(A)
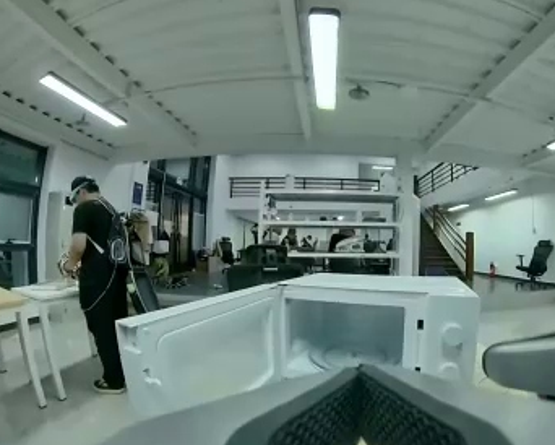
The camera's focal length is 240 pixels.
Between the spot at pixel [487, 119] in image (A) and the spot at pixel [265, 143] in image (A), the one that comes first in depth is the spot at pixel [487, 119] in image (A).
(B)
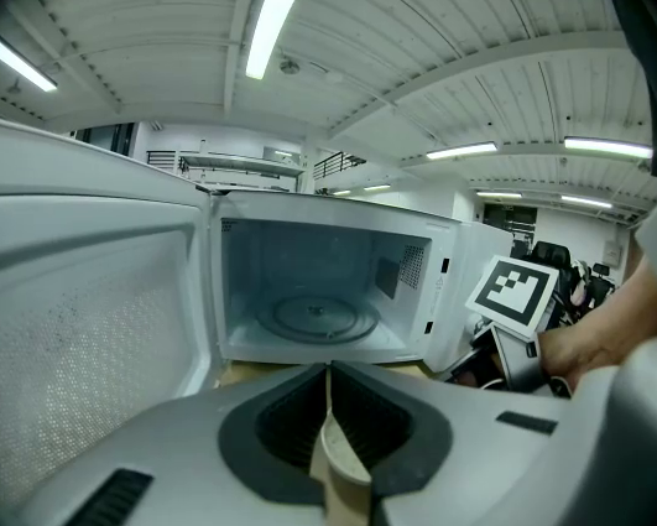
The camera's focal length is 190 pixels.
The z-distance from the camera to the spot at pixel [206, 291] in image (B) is 0.2 m.
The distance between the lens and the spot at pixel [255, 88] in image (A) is 2.8 m.
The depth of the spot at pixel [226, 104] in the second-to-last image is 3.2 m.
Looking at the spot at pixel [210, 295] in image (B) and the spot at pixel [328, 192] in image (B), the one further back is the spot at pixel [328, 192] in image (B).
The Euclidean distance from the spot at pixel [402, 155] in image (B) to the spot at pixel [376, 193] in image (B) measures 1.6 m.
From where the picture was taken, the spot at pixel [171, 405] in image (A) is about 0.3 m away.
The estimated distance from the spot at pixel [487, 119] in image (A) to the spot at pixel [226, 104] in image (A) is 3.5 m.
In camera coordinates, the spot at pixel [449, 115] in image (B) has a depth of 2.1 m.
